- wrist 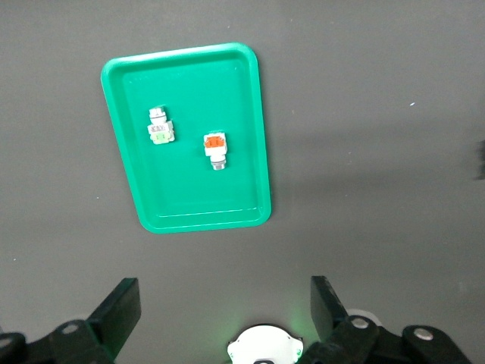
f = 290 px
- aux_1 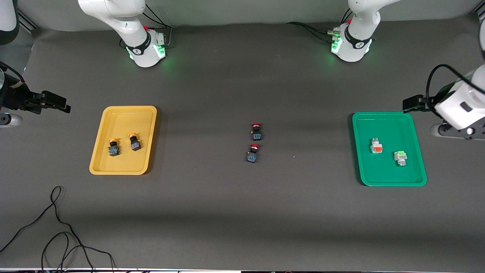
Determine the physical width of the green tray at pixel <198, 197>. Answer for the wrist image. 266 millimetres
